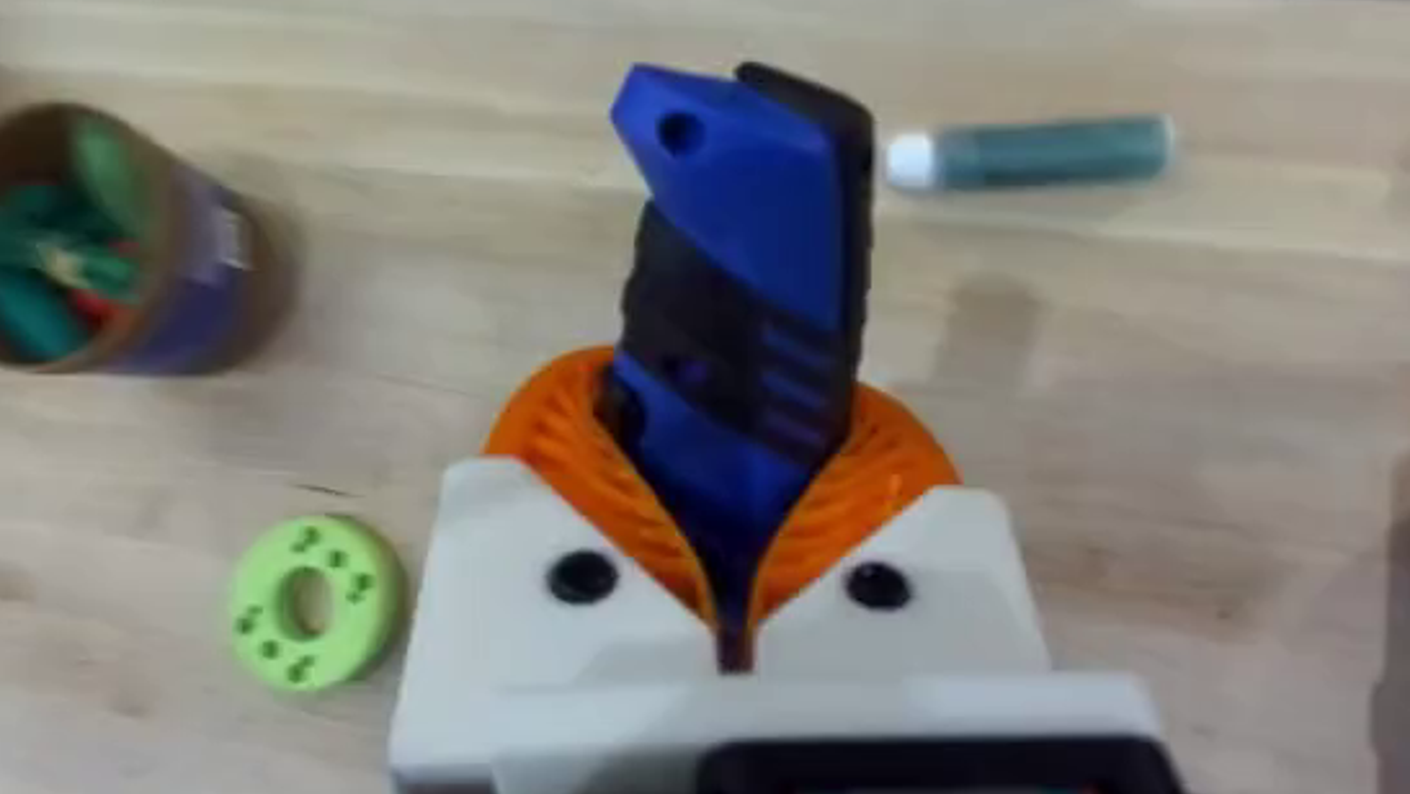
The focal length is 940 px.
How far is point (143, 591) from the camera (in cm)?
52.9
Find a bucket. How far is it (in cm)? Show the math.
Position in the image: (189, 328)
Edge pixels: (101, 112), (101, 369)
Size in pixels = 369 - 112 = 257 px
Actual size ≈ 12.6 cm
Depth = focal length · actual size / size in pixels = 940 · 12.6 / 257 = 46.1 cm
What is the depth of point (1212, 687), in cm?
43.5
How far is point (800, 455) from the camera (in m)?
0.162
